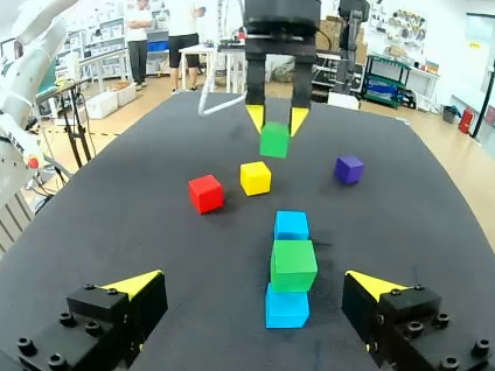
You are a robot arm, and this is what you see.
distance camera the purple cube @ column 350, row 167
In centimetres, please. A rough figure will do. 34 centimetres or so.
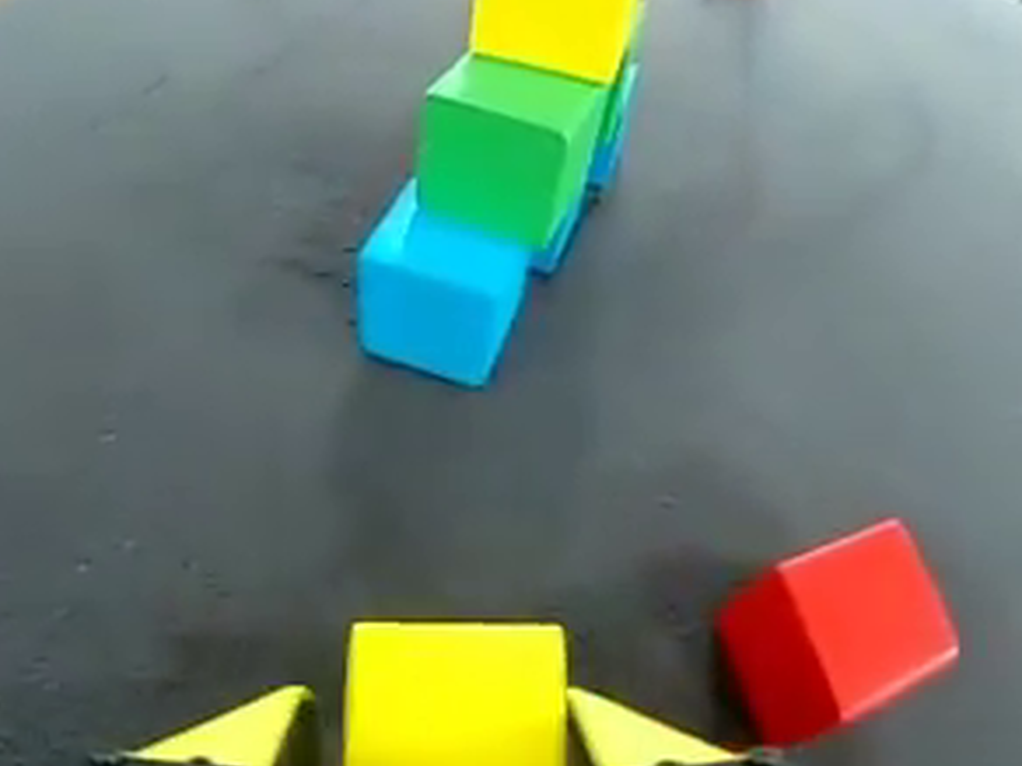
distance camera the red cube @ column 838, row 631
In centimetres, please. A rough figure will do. 11 centimetres or so.
